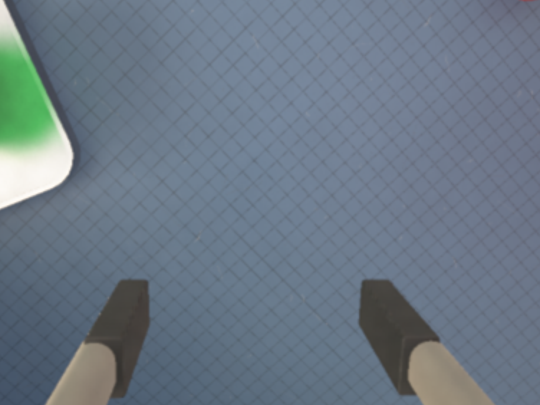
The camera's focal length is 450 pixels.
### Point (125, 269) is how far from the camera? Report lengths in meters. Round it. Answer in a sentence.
I'd say 0.28 m.

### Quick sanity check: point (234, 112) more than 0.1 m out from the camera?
yep

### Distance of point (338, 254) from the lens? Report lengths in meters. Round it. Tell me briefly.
About 0.29 m.

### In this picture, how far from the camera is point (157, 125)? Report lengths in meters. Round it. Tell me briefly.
Somewhere near 0.27 m.

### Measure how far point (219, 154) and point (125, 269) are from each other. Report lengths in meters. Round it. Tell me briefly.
Estimated: 0.09 m.

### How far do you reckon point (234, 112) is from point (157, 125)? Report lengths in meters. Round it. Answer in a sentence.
My estimate is 0.05 m.

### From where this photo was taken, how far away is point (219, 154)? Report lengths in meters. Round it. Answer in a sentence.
It's roughly 0.27 m from the lens.

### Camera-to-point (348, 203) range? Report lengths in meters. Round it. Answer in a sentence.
I'd estimate 0.29 m.

